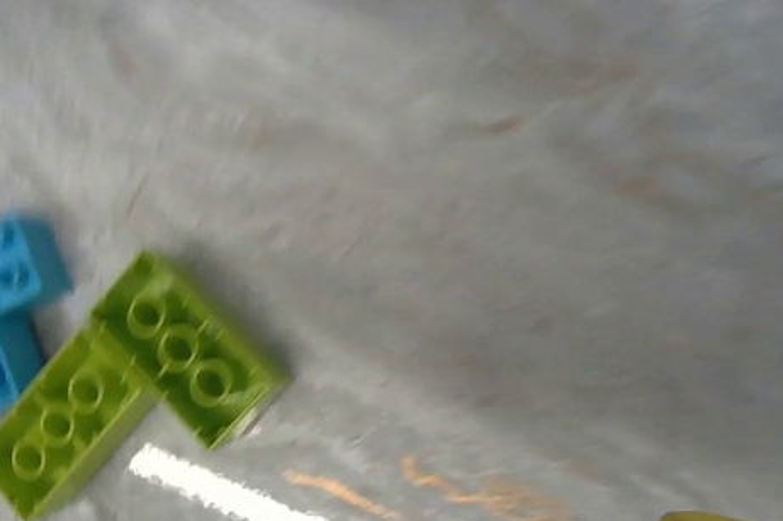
Question: how long the green brick at (167, 331) in real life
(Unit: cm)
Answer: Maybe 6.4 cm.

Question: Find the depth of the light blue lego at (5, 268). (Unit: cm)
Answer: Around 23.4 cm.

